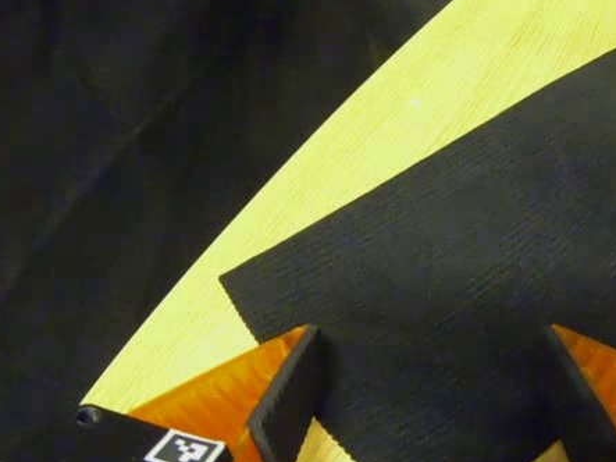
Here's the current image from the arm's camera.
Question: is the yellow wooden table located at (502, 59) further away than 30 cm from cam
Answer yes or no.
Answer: No.

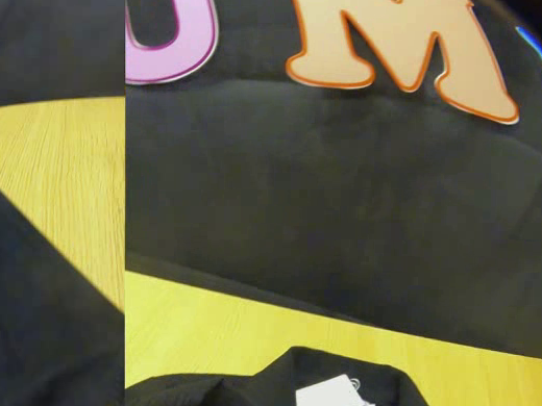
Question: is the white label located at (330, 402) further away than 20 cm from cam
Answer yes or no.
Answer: Yes.

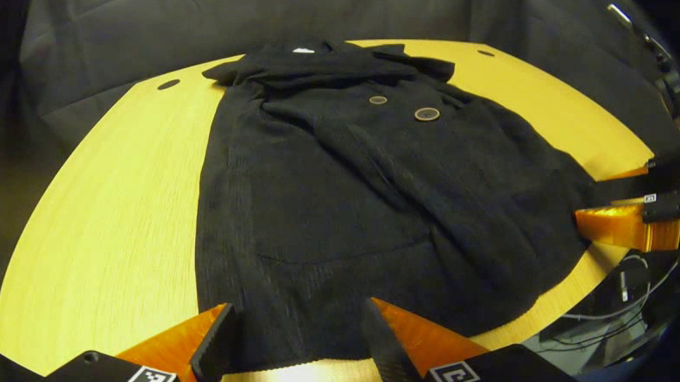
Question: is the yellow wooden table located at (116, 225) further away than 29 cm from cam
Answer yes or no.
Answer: No.

